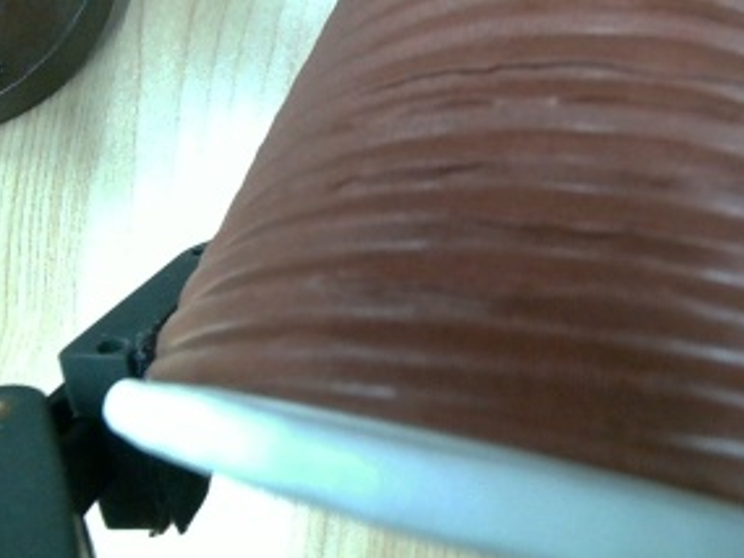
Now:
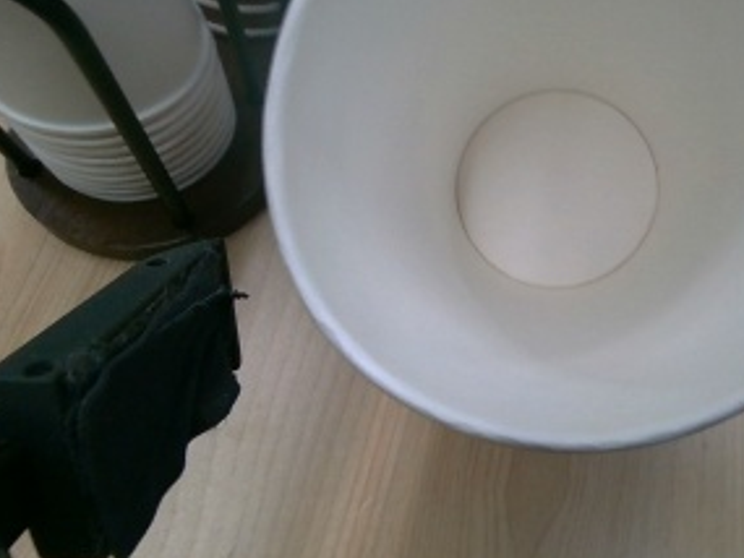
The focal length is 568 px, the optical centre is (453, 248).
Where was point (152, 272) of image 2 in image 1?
on the gripper
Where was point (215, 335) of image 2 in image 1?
on the gripper
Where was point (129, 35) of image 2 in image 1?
out of view
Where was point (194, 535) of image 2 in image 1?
hidden
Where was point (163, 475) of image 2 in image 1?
on the gripper
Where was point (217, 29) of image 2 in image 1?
out of view
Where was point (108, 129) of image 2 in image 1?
out of view
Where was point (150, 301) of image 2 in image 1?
on the gripper
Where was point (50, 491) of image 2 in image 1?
on the gripper
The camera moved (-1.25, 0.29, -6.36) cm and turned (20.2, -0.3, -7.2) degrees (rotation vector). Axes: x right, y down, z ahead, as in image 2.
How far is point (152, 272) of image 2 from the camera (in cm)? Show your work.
In image 1: it moves with the camera, so can't triangulate
Depth by eye ~ 7.8 cm
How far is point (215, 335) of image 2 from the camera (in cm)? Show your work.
In image 1: it moves with the camera, so can't triangulate
Depth by eye ~ 8.4 cm
